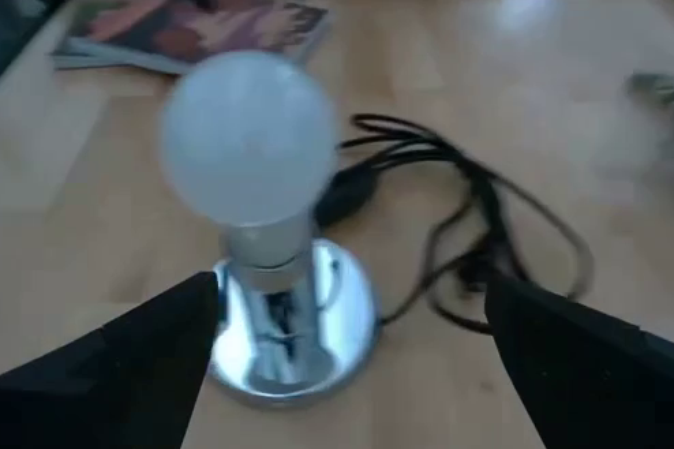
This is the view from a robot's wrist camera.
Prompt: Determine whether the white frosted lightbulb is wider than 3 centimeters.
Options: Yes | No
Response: Yes

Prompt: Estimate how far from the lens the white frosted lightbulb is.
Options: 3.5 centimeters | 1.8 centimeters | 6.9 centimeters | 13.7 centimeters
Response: 13.7 centimeters

